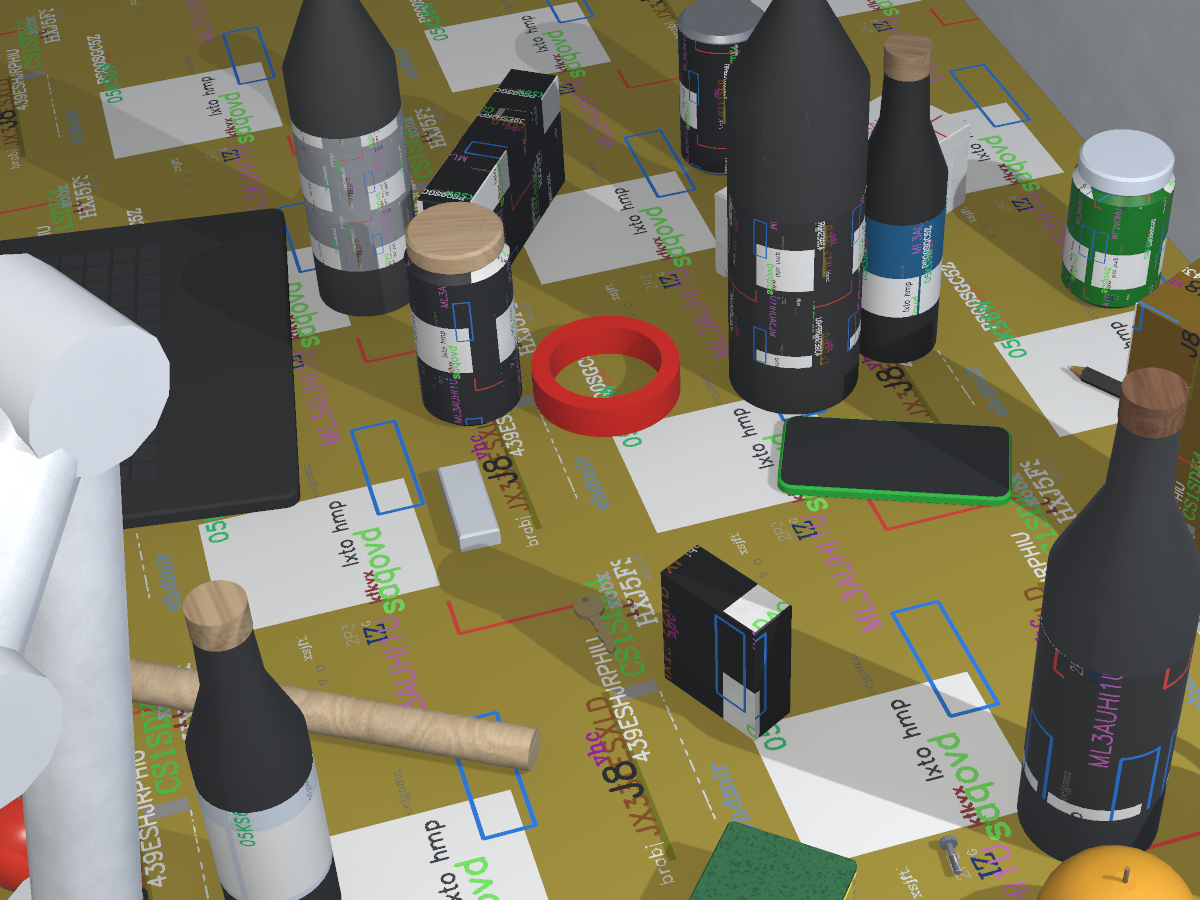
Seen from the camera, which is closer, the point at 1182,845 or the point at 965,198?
the point at 1182,845

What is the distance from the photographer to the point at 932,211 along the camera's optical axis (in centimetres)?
140.1

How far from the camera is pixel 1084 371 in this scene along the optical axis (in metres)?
1.446

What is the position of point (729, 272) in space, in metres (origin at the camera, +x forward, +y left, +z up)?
(1.408, -0.084, 0.116)

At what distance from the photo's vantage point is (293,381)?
148.3cm

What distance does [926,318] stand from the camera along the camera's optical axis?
1460 millimetres

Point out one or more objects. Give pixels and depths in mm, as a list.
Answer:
- bottle (903,211): 1394 mm
- block (469,506): 1368 mm

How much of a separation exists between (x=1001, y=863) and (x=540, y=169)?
2.196ft

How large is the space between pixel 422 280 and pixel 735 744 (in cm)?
36.2

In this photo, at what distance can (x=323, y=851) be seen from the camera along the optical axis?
3.651 ft

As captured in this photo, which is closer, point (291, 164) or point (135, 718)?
point (135, 718)

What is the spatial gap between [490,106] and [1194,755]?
27.20 inches

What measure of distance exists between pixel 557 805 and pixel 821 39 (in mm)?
473

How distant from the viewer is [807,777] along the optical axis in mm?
1208

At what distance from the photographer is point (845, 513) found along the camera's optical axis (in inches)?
53.85

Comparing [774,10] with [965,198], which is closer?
[774,10]

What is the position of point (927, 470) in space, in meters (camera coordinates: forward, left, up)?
(1.382, -0.209, -0.013)

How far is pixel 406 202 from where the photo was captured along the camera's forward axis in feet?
4.949
